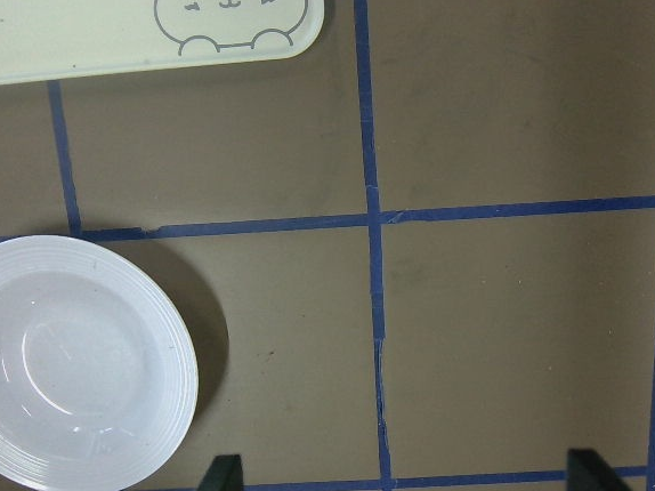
### How much more must the gripper move forward for its fingers to be level with the plate at (97, 365)?
29.3 cm

### If the gripper were to line up with the plate at (97, 365), would it shift left or right?
Left

